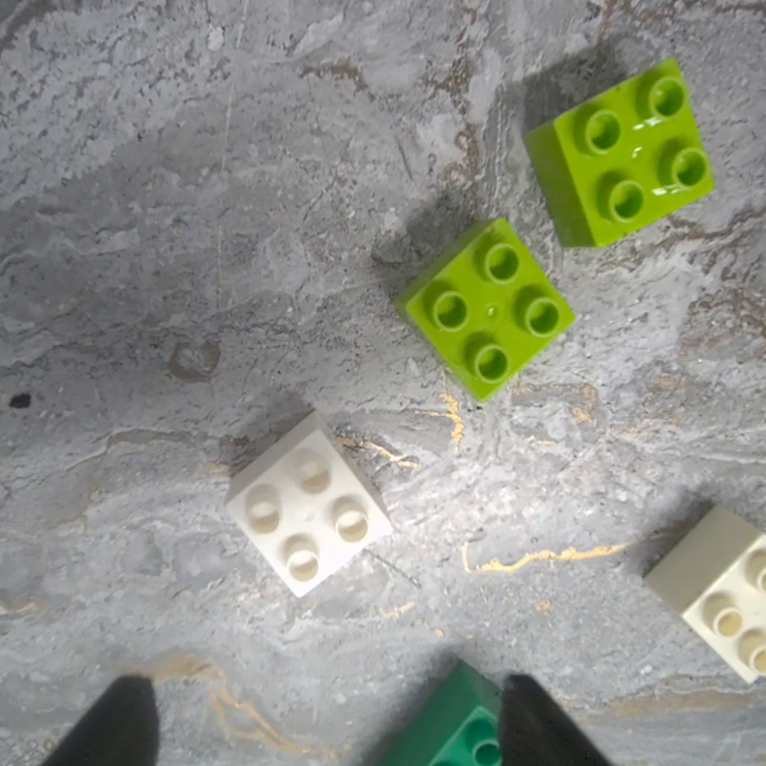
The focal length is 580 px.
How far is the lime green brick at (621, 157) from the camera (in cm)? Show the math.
True size ≈ 3.1 cm
Edges: (592, 99), (654, 221)
Apparent size = √((654 − 592)² + (221 − 99)²) = 137 px
Distance = focal length × true size / apparent size = 580 × 3.1 / 137 = 13.1 cm
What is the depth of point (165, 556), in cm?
17.3
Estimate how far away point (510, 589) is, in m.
0.181
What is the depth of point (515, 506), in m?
0.176
